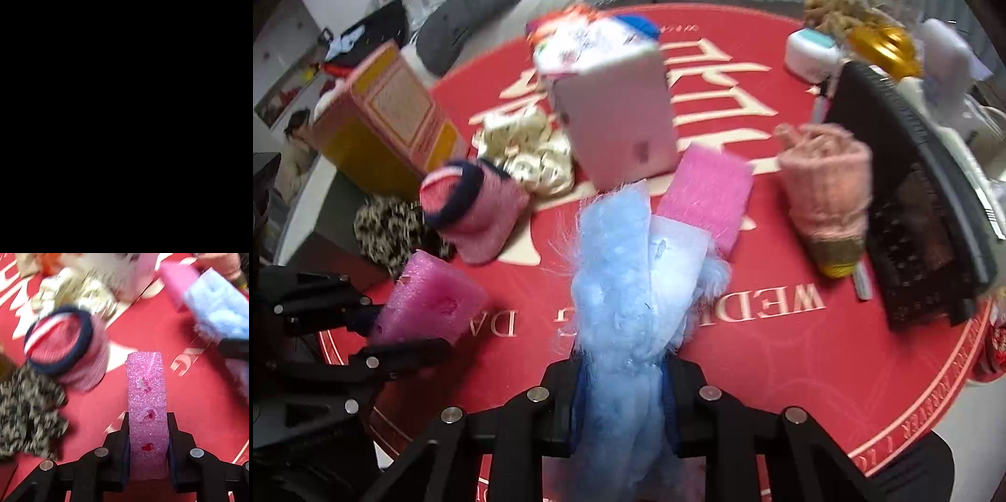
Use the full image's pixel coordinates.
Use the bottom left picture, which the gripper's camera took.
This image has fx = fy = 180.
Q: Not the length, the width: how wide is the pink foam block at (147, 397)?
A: 19 mm
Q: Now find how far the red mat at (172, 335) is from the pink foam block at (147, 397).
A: 122 mm
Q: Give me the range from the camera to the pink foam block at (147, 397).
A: 90 mm
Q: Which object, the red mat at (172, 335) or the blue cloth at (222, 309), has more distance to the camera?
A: the red mat
